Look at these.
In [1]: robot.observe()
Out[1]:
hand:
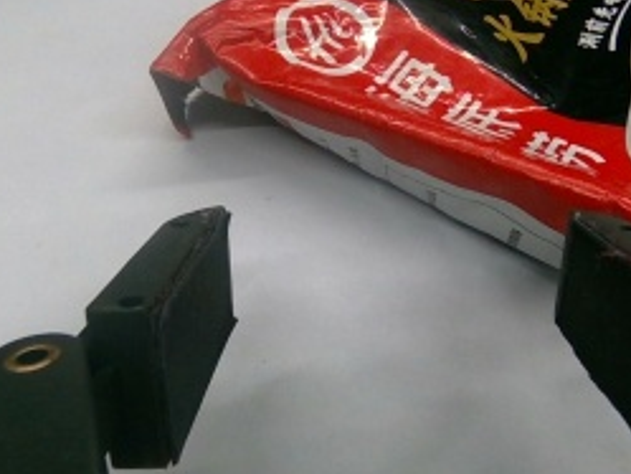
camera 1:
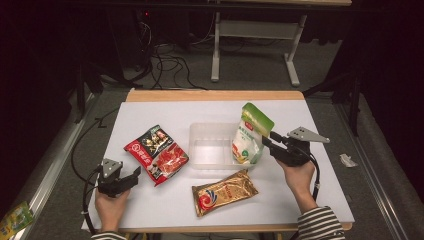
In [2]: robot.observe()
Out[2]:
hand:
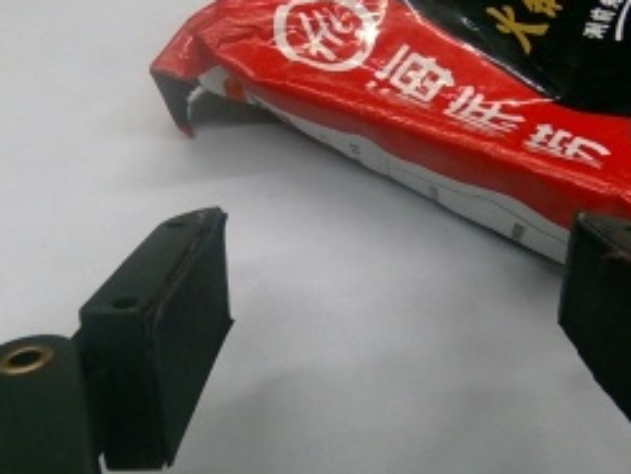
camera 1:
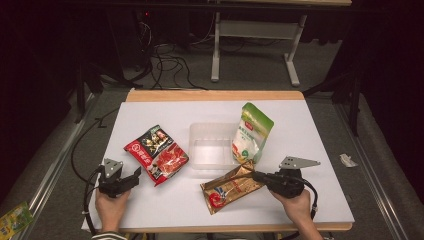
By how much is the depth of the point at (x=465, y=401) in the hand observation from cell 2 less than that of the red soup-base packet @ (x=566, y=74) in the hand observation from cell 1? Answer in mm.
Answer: 30 mm
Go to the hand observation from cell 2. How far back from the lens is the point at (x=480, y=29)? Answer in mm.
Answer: approximately 146 mm
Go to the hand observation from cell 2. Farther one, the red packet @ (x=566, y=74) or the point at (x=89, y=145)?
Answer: the point at (x=89, y=145)
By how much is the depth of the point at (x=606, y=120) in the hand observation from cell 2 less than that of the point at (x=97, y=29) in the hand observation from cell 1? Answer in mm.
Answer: 74 mm
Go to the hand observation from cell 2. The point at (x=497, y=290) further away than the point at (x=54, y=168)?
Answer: no
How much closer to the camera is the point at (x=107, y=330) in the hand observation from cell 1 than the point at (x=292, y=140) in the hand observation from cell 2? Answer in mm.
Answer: 91 mm
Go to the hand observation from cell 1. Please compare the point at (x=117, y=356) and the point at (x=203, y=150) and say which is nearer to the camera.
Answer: the point at (x=117, y=356)
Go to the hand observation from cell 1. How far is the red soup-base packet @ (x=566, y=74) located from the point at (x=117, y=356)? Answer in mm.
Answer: approximately 131 mm
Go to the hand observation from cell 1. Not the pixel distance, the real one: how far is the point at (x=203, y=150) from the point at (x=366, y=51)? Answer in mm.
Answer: approximately 54 mm
